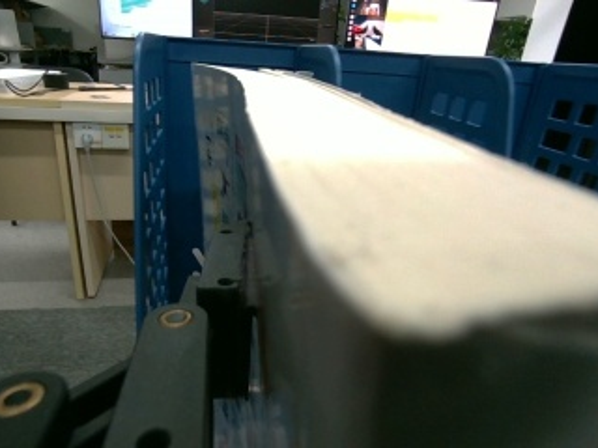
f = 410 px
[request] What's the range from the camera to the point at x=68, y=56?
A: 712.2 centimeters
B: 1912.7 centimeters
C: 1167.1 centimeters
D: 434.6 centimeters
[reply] D
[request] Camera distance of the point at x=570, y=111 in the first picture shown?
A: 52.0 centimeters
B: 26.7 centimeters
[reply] B
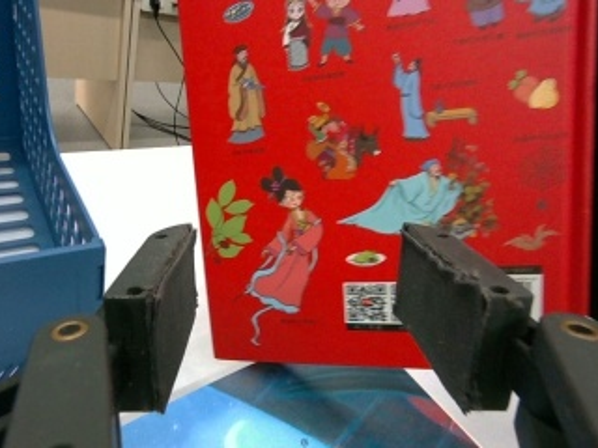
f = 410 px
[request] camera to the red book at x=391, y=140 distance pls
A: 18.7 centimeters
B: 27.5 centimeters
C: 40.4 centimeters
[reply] A
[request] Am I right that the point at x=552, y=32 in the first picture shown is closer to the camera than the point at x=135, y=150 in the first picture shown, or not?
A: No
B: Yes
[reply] A
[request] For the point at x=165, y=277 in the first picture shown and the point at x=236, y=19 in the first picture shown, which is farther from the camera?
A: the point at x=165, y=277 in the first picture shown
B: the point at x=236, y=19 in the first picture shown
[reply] B
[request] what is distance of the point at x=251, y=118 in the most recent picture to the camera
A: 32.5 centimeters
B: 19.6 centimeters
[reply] B
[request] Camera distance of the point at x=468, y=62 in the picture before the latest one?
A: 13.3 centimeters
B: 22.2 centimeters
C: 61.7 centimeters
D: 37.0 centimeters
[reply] B
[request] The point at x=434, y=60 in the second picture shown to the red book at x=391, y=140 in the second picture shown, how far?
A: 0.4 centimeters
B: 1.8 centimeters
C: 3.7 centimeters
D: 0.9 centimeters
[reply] C
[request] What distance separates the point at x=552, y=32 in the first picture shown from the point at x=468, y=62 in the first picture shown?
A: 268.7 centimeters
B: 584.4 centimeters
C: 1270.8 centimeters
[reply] A
